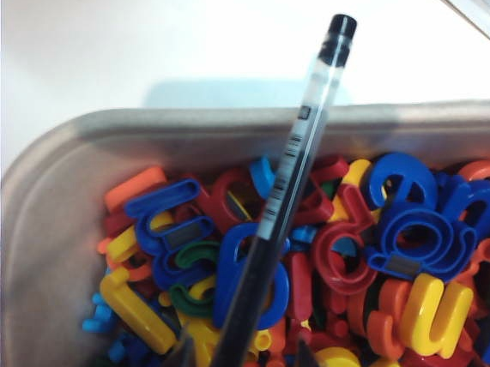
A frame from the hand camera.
> In which lateral direction, left or right, does the pen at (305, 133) sit relative to the gripper?
Right.
> Please estimate how far the pen lies ahead of the gripper tips along its pointing axis.
2.7 centimeters.
